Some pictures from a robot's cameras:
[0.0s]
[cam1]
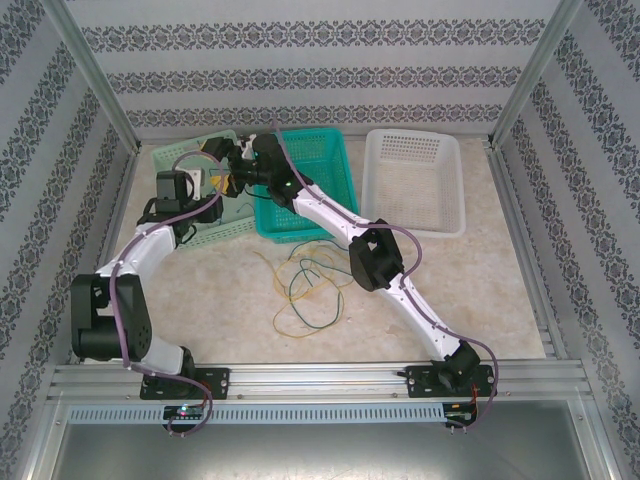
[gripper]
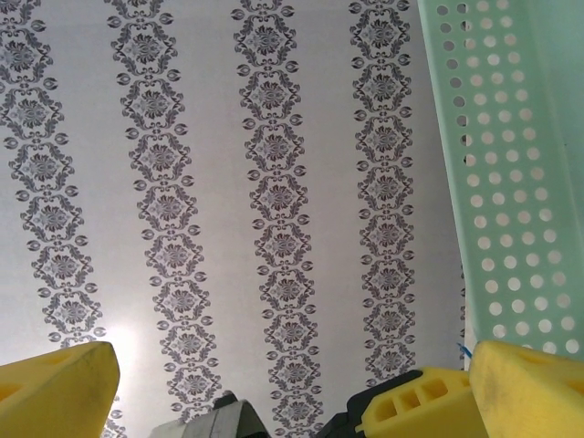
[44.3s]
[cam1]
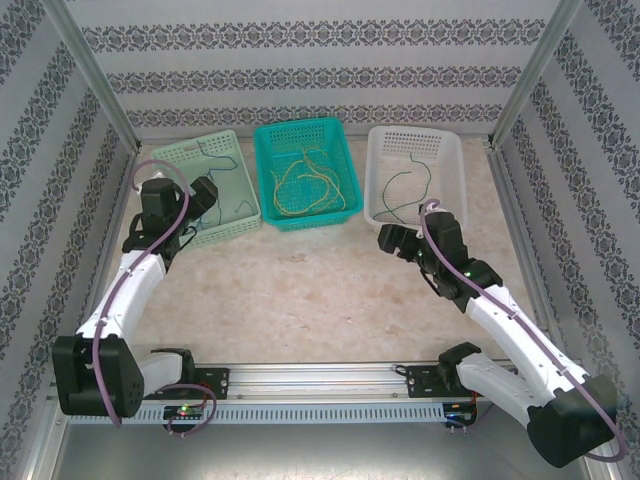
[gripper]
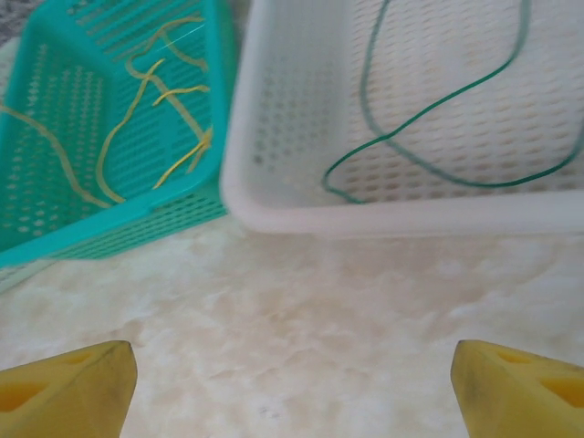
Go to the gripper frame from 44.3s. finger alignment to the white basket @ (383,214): 1.6 inches right and 0.2 inches up
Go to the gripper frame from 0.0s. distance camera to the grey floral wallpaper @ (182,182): 16.8 inches
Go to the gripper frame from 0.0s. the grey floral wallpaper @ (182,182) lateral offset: 5.1 inches left
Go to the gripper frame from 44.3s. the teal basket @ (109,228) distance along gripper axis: 6.1 inches
